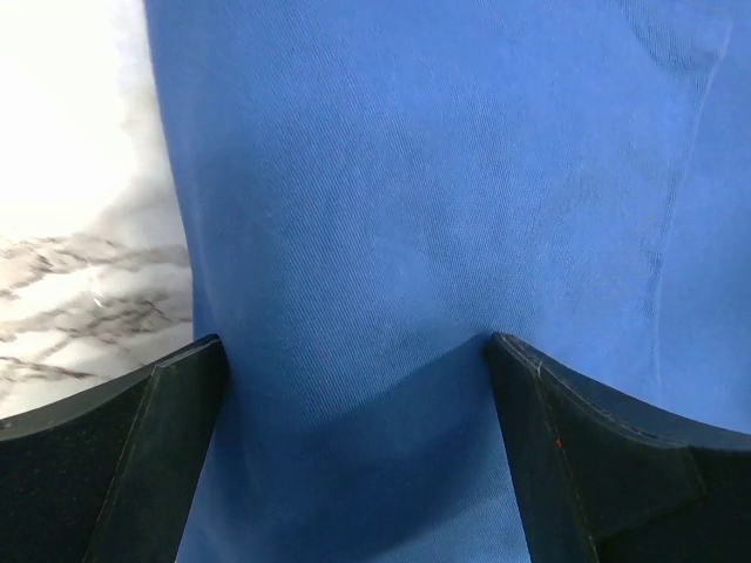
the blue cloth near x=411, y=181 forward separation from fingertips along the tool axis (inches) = 0.8
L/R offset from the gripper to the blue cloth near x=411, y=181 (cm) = 1.6 to the right
